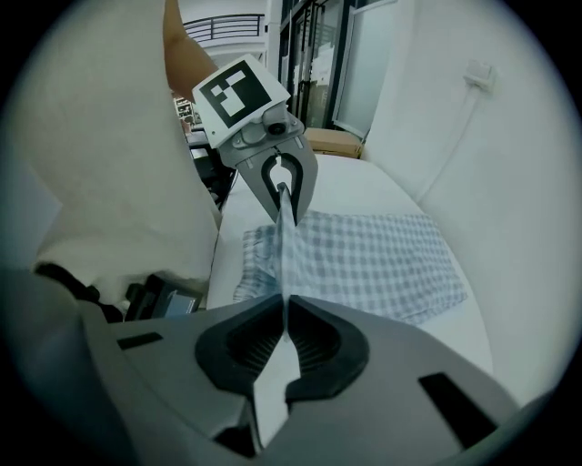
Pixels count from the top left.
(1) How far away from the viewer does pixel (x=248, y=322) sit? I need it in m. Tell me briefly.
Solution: The depth of pixel (x=248, y=322) is 0.064 metres.
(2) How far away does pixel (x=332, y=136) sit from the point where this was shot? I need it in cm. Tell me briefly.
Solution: Pixel (x=332, y=136) sits 60.9 centimetres from the camera.
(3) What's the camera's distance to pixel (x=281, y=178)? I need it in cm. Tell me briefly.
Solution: The camera sees pixel (x=281, y=178) at a depth of 39.5 centimetres.
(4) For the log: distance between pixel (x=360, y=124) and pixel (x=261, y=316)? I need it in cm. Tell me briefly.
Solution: The direct distance between pixel (x=360, y=124) and pixel (x=261, y=316) works out to 142.2 centimetres.
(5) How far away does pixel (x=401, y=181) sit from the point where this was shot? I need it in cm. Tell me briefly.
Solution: Along the camera's viewing axis, pixel (x=401, y=181) is 46.2 centimetres out.
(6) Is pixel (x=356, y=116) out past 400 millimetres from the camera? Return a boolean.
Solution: true
